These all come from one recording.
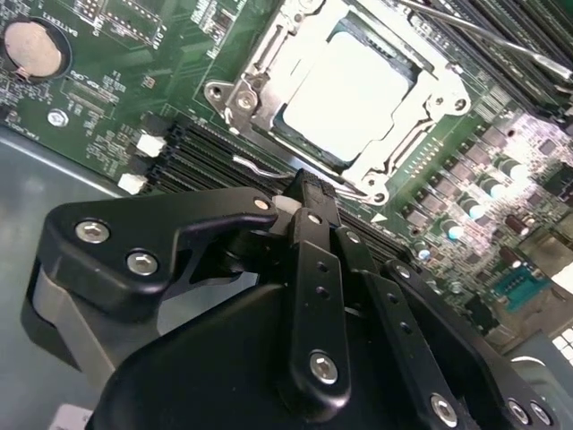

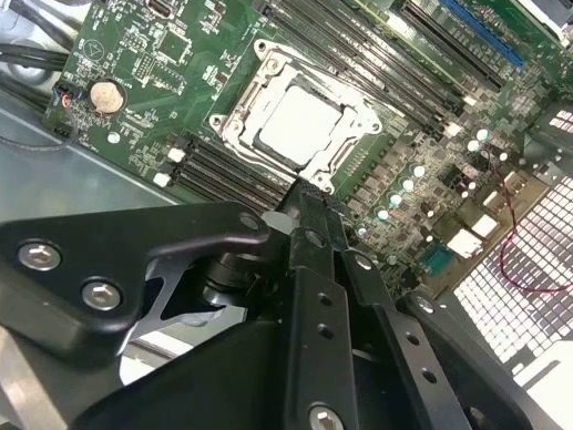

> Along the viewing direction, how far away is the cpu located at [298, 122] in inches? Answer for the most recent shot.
11.7 inches
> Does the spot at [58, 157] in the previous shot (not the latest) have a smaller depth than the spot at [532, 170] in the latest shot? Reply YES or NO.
YES
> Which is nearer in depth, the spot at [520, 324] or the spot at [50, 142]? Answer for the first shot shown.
the spot at [50, 142]
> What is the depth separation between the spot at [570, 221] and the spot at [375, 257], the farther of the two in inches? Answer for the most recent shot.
3.2 inches
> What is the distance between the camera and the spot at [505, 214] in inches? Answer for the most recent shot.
12.8 inches
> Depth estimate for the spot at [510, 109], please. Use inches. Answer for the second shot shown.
12.4 inches
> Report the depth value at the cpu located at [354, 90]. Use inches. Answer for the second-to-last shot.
5.8 inches
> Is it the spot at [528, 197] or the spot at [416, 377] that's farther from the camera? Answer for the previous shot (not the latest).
the spot at [528, 197]
